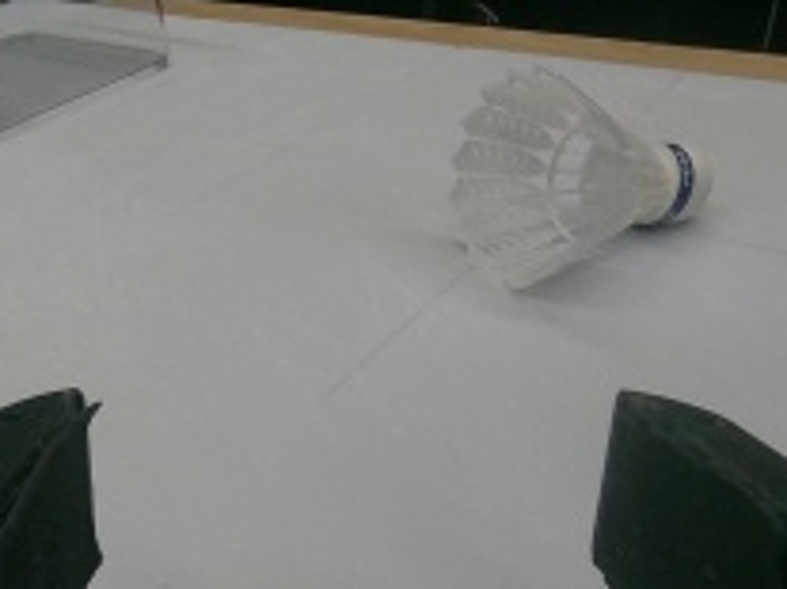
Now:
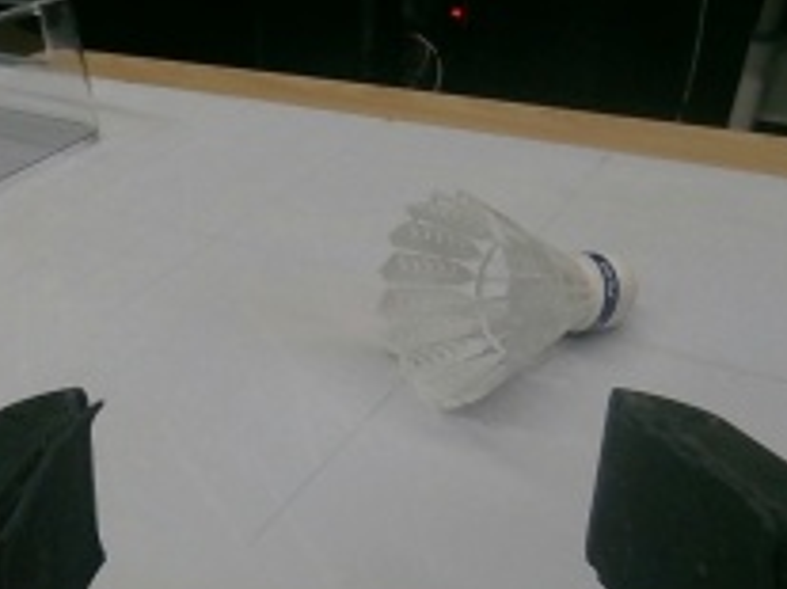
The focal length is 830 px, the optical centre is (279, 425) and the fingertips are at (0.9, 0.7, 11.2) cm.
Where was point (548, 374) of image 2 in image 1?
[619, 262]
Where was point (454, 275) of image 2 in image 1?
[526, 166]
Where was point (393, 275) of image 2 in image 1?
[465, 164]
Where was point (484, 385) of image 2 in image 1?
[554, 268]
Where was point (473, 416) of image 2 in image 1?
[543, 296]
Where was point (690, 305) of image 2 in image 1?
[765, 203]
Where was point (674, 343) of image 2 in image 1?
[748, 236]
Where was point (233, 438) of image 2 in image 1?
[302, 315]
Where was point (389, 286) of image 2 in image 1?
[461, 176]
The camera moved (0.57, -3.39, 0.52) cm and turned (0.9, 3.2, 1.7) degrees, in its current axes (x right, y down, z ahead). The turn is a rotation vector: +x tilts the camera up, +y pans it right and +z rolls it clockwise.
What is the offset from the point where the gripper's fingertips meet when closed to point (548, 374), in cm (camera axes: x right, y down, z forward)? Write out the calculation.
In image 1: (619, 262)
Lens distortion: small
Without the rotation = (619, 262) rotated by (-0.9, -3.2, -1.7) degrees = (560, 270)
Shift in y = 270 − 374 = -104 px
Pixels from centre = 270 − 425 = -155 px
Depth = (focal length × move down − pixels from centre × move ahead) / shift = (830 × (-3.39) − (-155) × 0.52) / (-104) = (-2813.7 − (-80.6)) / (-104) = -2733.1 / (-104) = 26.3 cm
Right of the camera = (x − centre x) × depth / focal length = (548 − 279) × 26.3 / 830 = 8.5 cm
Down from the camera = (y − centre y) × depth / focal length = (374 − 425) × 26.3 / 830 = -1.6 cm
From the fingertips = (right, down, depth) − fingertips = (8.5, -1.6, 26.3) − (0.9, 0.7, 11.2) = (7.6, -2.3, 15.1) cm
Between the fingers? no
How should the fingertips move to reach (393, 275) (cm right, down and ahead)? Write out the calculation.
In image 1: (465, 164)
Lens distortion: small
Without the rotation = (465, 164) rotated by (-0.9, -3.2, -1.7) degrees = (409, 176)
Shift in y = 176 − 275 = -99 px
Pixels from centre = 176 − 425 = -249 px
Depth = (focal length × move down − pixels from centre × move ahead) / shift = (830 × (-3.39) − (-249) × 0.52) / (-99) = (-2813.7 − (-129.48)) / (-99) = -2684.22 / (-99) = 27.1 cm
Right of the camera = (x − centre x) × depth / focal length = (393 − 279) × 27.1 / 830 = 3.7 cm
Down from the camera = (y − centre y) × depth / focal length = (275 − 425) × 27.1 / 830 = -4.9 cm
From the fingertips = (right, down, depth) − fingertips = (3.7, -4.9, 27.1) − (0.9, 0.7, 11.2) = (2.8, -5.6, 15.9) cm
Between the fingers? no
